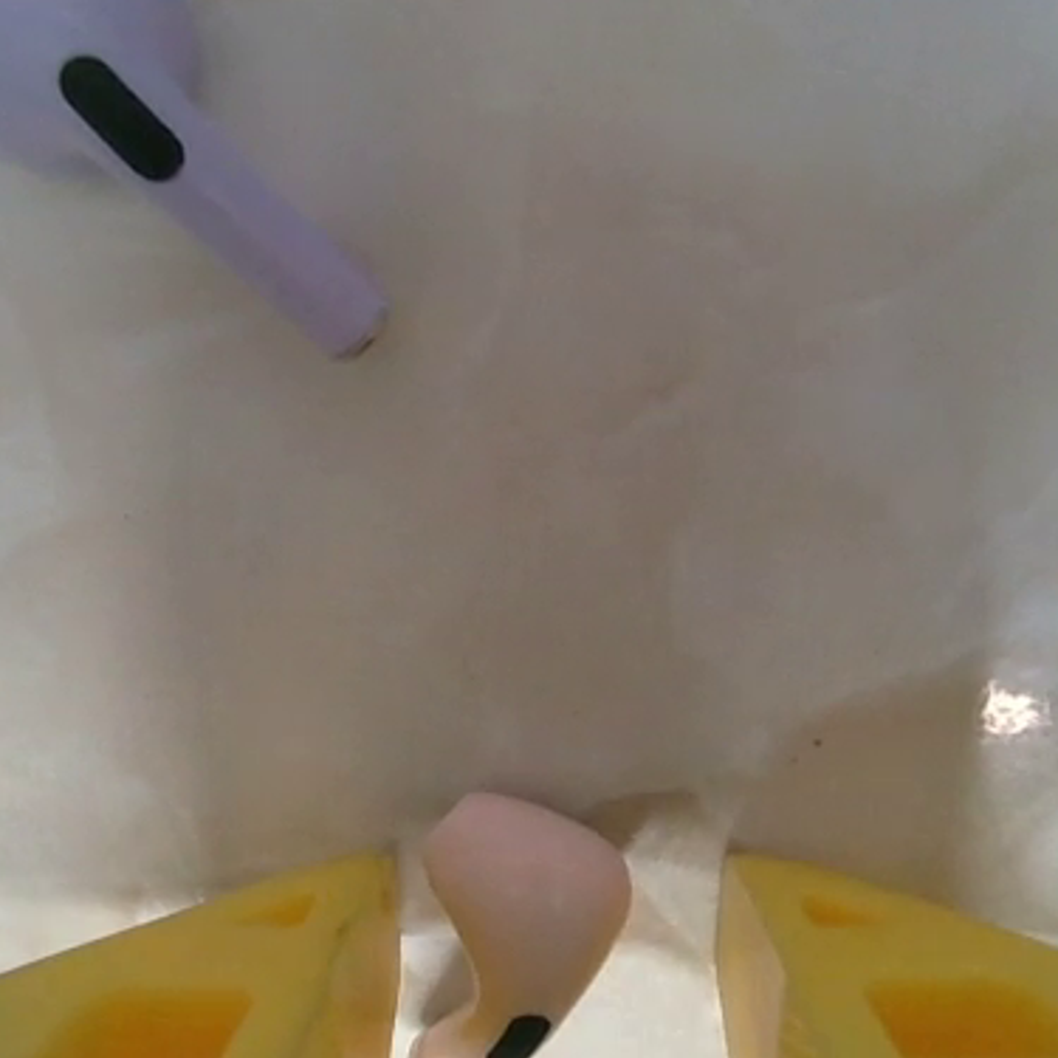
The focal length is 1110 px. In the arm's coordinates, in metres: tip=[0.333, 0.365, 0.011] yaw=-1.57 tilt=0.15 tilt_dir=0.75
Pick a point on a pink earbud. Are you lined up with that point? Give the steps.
Pink earbud: at (520, 909)
Spot straight below the gripper: (561, 907)
Gap right in the image ≈ -0.002 m
Gap up in the image ≈ 0.009 m
Image right, in the arm's axes = (cos(yaw), sin(yaw)) = (cos(-1.57), sin(-1.57)) = (0.001, -1.000)
Image up, in the arm's axes = (-sin(yaw), cos(yaw)) = (1.000, 0.001)
Move = gap right · image right + gap up · image up = -0.002 · (0.001, -1.000) + 0.009 · (1.000, 0.001) = (0.009, 0.002) m
Goal = tip + move = (0.333, 0.365) + (0.009, 0.002) = (0.342, 0.367) m
Length of the move = √(0.009² + 0.002²) = 0.009 m
Lined up (within 0.02 m)? 0.009 < 0.02, so yes
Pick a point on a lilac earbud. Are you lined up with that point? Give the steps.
Lilac earbud: at (117, 83)
Spot straight below the gripper: (561, 907)
Gap right in the image ≈ -0.024 m
Gap up in the image ≈ 0.065 m
Image right, in the arm's axes = (cos(yaw), sin(yaw)) = (cos(-1.57), sin(-1.57)) = (0.001, -1.000)
Image up, in the arm's axes = (-sin(yaw), cos(yaw)) = (1.000, 0.001)
Move = gap right · image right + gap up · image up = -0.024 · (0.001, -1.000) + 0.065 · (1.000, 0.001) = (0.065, 0.024) m
Goal = tip + move = (0.333, 0.365) + (0.065, 0.024) = (0.398, 0.389) m
Length of the move = √(0.065² + 0.024²) = 0.069 m
Lined up (within 0.02 m)? 0.069 ≥ 0.02, so no
